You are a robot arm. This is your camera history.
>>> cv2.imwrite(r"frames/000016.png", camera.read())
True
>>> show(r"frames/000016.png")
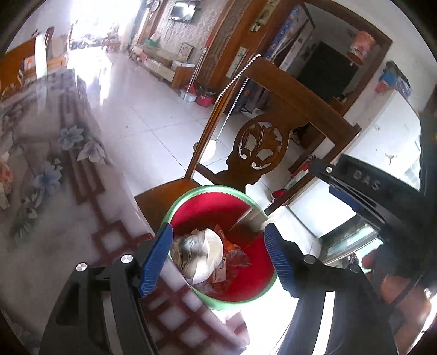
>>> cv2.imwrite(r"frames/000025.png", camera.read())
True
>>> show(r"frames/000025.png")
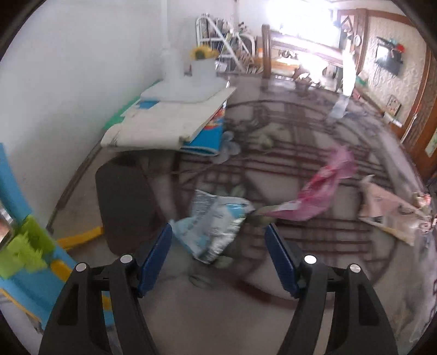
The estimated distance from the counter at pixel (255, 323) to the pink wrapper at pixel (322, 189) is 6.5in.
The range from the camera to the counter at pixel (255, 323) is 4.7in.
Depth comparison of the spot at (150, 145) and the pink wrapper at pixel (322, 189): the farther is the spot at (150, 145).
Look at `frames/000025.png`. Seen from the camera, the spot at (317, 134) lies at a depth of 11.3in.
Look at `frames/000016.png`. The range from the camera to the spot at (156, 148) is 50.5in.
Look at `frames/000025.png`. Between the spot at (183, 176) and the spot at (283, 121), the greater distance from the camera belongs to the spot at (283, 121).
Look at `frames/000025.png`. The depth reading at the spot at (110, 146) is 8.9in.
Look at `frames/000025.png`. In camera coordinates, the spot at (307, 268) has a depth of 2.5in.
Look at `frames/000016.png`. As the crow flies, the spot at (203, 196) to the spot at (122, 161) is 40.0in.
